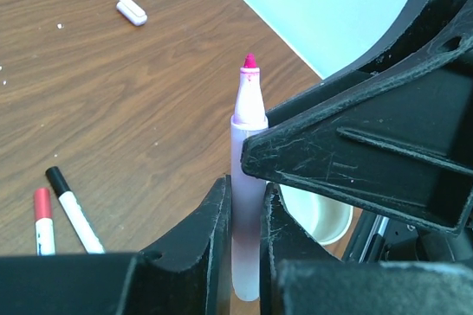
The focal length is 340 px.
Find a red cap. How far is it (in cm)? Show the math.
Pixel: (42, 196)
Edges: (41, 188), (43, 217)
Apparent size = sqrt((43 - 41)^2 + (217 - 188)^2) = 29 px
Real size ≈ 2.8 cm
Depth = focal length * real size / apparent size = 340 * 2.8 / 29 = 32.8 cm
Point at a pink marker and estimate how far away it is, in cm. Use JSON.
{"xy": [249, 120], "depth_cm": 12.3}
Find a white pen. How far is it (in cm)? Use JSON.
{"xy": [92, 244], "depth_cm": 31.2}
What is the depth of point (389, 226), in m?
0.550
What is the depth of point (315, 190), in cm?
12.4
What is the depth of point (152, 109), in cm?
43.2
